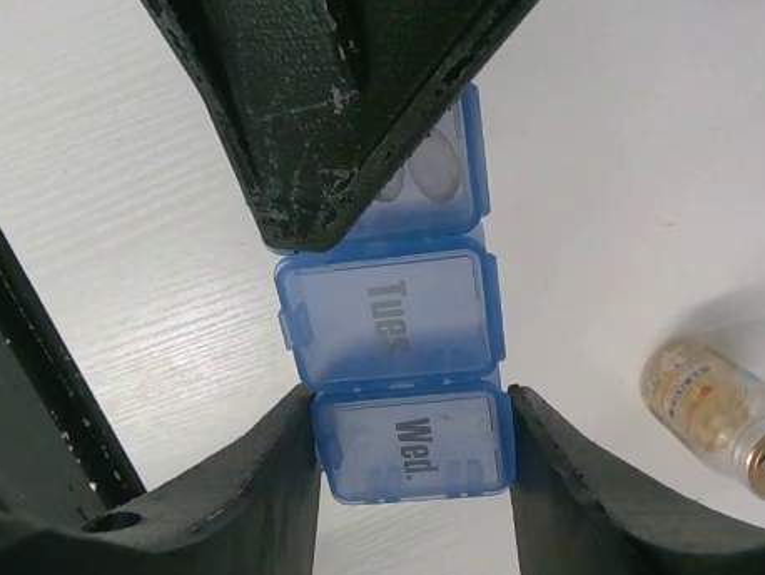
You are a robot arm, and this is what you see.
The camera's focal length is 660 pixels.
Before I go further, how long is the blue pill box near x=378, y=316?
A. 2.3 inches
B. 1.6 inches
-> B
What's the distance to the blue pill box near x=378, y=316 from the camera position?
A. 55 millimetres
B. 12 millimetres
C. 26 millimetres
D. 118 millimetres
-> D
